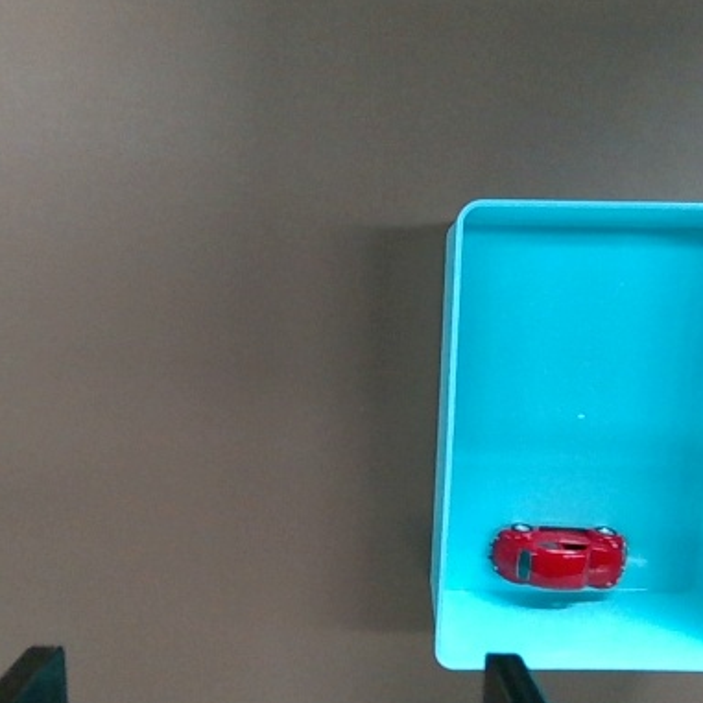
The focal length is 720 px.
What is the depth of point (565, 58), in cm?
50.1
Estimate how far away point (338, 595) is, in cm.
58.9
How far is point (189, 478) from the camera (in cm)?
56.8
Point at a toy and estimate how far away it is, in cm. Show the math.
Pixel: (554, 558)
Edges: (489, 556), (624, 559)
Size in pixels = sqrt((624 - 489)^2 + (559 - 556)^2) = 135 px
Actual size: about 10.0 cm
Depth = focal length * actual size / size in pixels = 720 * 10.0 / 135 = 53.3 cm
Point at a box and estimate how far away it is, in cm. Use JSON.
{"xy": [637, 345], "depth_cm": 55.0}
